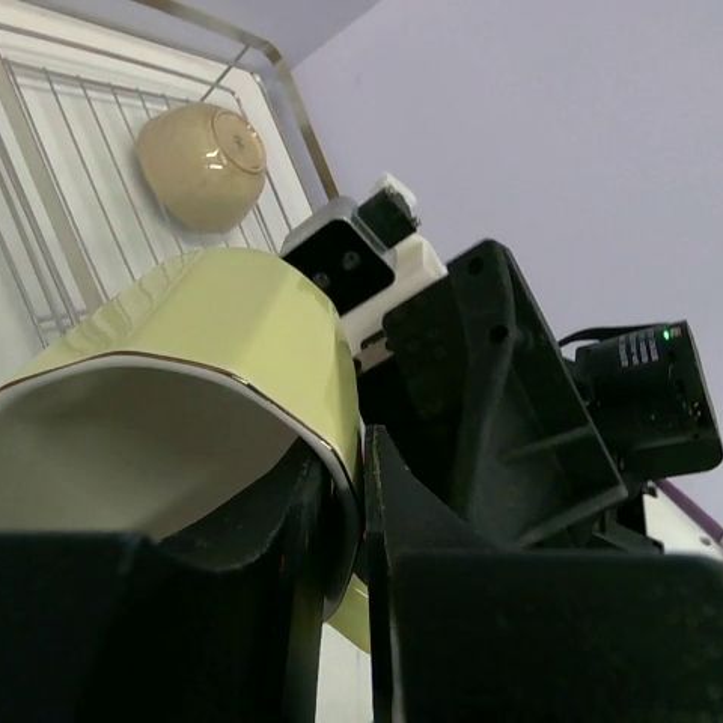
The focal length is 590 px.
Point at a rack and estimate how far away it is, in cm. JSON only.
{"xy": [45, 94], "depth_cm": 46.6}
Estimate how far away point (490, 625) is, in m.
0.031
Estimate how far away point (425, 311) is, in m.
0.228
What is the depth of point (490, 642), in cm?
3.0
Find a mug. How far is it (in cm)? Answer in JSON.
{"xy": [199, 323], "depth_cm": 12.4}
